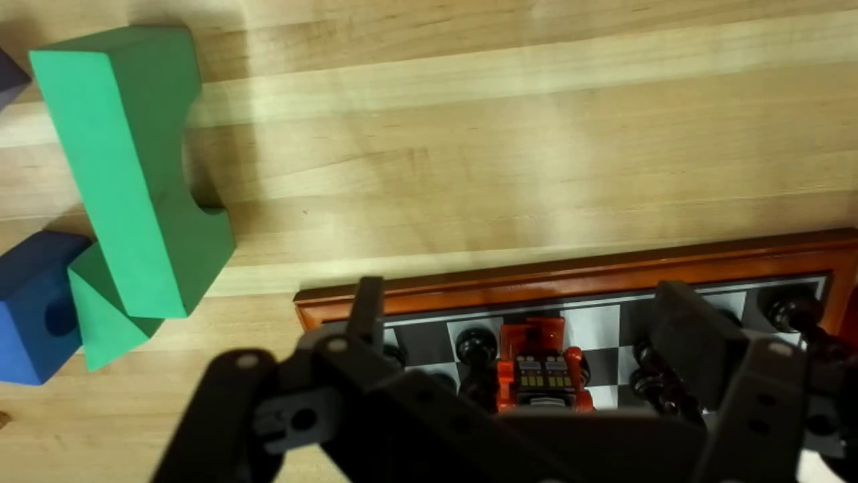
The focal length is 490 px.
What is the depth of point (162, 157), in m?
0.256
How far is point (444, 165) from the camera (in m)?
0.309
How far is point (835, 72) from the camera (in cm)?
26.6
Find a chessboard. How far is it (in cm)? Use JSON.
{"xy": [570, 287], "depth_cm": 33.4}
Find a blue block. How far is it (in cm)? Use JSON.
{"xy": [33, 318], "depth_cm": 31.0}
